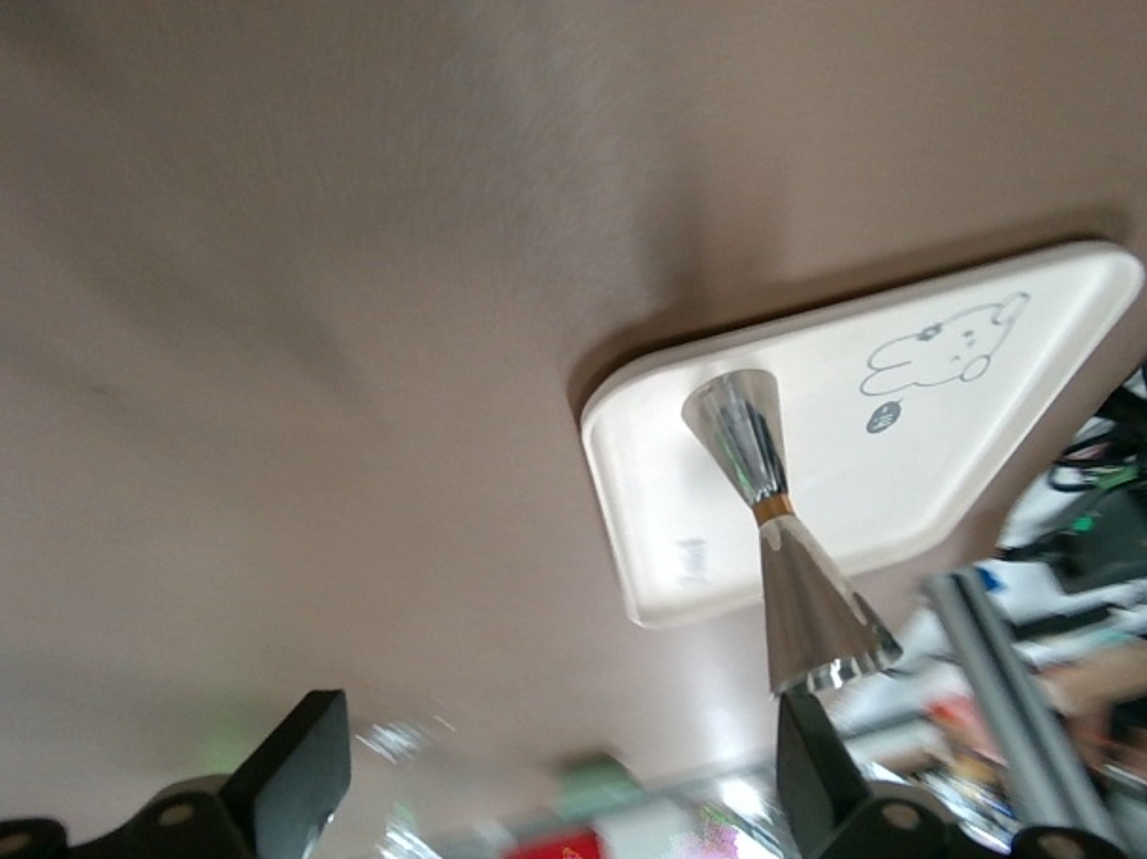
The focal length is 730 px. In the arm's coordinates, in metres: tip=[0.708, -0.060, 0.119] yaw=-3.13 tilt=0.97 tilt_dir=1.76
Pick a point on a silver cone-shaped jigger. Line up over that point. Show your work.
Silver cone-shaped jigger: at (825, 639)
Going straight down, the gripper lands at: (473, 325)
Offset right in the picture ≈ 0.086 m
Offset up in the picture ≈ -0.057 m
Picture right, in the arm's axes = (cos(yaw), sin(yaw)) = (cos(-3.13), sin(-3.13)) = (-1.000, -0.012)
Picture up, in the arm's axes = (-sin(yaw), cos(yaw)) = (0.012, -1.000)
Move = offset right × picture right + offset up × picture up = 0.086 × (-1.000, -0.012) + (-0.057) × (0.012, -1.000) = (-0.087, 0.056) m
Goal = tip + move = (0.708, -0.060) + (-0.087, 0.056) = (0.621, -0.004) m
Distance to move = √((-0.087)² + 0.056²) = 0.103 m
Already lined up (within 0.02 m)? 0.103 ≥ 0.02, so no
